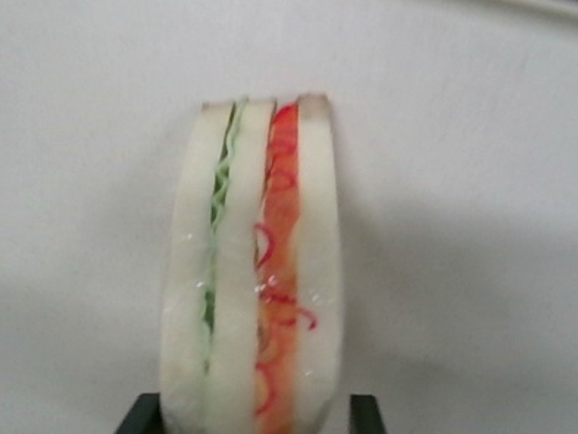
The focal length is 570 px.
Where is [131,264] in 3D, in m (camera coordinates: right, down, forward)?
(-0.061, 0.019, 0.224)

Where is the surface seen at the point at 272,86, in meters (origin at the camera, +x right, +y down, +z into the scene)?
(-0.006, -0.047, 0.206)

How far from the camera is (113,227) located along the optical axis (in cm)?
22.1

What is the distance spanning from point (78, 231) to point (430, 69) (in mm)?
145

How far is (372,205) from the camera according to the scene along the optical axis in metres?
0.21

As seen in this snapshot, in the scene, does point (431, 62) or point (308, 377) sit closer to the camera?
point (308, 377)

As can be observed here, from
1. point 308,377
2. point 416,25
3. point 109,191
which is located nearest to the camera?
point 308,377

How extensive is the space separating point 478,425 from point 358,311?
0.228 ft

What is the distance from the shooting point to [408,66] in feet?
0.66

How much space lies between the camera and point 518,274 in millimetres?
212

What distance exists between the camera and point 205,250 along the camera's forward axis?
0.14 metres

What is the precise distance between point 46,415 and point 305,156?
0.17 metres

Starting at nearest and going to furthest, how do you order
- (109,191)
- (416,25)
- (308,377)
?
(308,377), (416,25), (109,191)

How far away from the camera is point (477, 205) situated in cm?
20.8

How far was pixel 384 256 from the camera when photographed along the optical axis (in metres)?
0.21

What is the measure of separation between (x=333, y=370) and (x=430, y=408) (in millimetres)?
108

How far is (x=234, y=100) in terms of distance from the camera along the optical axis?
0.21 m

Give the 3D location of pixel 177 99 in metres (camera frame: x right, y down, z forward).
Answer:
(-0.040, -0.042, 0.209)

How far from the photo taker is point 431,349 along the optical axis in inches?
8.69

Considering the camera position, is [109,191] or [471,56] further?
[109,191]

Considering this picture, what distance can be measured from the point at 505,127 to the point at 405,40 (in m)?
0.05

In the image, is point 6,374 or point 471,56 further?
point 6,374

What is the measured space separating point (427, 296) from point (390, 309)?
1.5cm
